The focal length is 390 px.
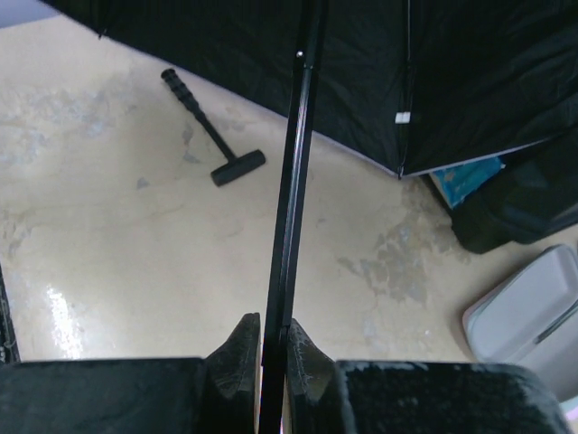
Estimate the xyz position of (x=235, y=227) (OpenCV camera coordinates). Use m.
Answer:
(-0.067, 0.013, 0.486)

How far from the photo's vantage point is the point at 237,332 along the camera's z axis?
0.124 m

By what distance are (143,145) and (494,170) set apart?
42.2 centimetres

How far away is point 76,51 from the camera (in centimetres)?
57.6

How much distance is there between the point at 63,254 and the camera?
447 mm

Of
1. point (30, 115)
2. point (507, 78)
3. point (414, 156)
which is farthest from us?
point (30, 115)

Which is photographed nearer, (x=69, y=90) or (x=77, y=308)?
(x=77, y=308)

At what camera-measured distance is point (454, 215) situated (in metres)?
0.501

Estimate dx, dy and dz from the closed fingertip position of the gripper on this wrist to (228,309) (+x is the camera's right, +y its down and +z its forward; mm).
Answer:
(-62, 67, 297)

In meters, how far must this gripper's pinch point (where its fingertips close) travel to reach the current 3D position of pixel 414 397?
0.116

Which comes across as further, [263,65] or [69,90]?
[69,90]

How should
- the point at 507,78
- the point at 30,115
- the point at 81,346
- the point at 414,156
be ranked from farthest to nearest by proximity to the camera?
the point at 30,115, the point at 414,156, the point at 81,346, the point at 507,78

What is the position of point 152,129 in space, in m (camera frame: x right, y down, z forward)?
(-0.188, -0.119, 0.532)

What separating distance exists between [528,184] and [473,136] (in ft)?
0.240

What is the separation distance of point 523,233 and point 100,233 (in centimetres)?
47.0

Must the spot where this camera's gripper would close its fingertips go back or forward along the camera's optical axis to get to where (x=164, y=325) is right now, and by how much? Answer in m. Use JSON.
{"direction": "forward", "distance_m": 0.282}

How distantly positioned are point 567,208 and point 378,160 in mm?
202

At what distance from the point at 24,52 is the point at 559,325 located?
2.627ft

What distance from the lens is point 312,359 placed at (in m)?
0.099

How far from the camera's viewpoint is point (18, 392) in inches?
1.26

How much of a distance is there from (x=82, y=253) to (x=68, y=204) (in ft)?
0.228

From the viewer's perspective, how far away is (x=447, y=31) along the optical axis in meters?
0.417

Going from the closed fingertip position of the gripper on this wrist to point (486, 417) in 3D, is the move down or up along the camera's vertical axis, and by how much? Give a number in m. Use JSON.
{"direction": "up", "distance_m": 0.022}

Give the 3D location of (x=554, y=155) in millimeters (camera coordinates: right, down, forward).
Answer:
(233, -53, 349)

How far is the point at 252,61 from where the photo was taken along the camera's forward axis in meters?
0.495

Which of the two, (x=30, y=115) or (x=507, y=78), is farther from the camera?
(x=30, y=115)

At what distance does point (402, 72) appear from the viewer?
0.473 m
